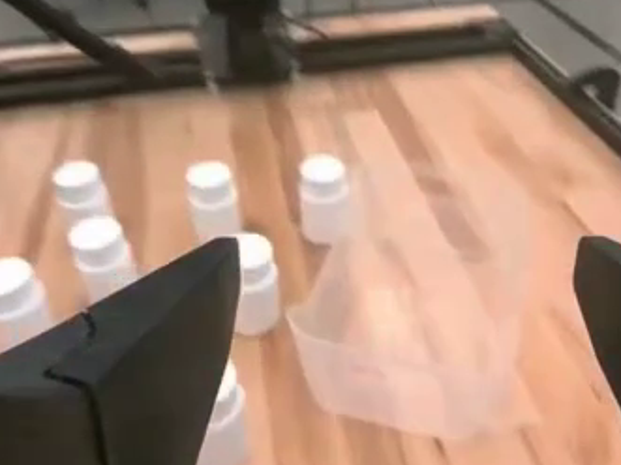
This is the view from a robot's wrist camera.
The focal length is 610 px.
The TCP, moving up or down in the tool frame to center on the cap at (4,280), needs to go 16.5 cm down.
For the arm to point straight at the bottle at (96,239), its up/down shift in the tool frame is 15.4 cm down.
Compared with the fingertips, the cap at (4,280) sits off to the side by 24.4 cm to the left.
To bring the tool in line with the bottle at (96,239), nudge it left.
